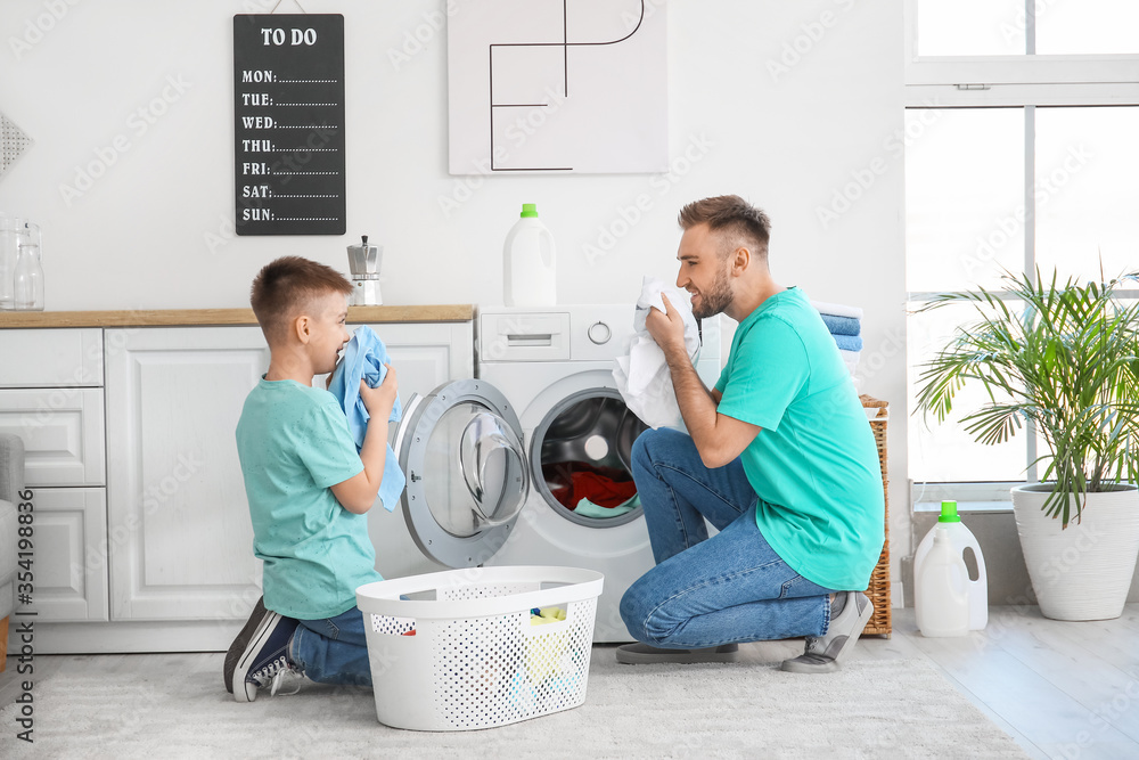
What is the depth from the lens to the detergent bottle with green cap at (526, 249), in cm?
257.0
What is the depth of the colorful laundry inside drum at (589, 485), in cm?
231.8
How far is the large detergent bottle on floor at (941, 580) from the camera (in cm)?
243.4
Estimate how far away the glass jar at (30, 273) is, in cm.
272.3
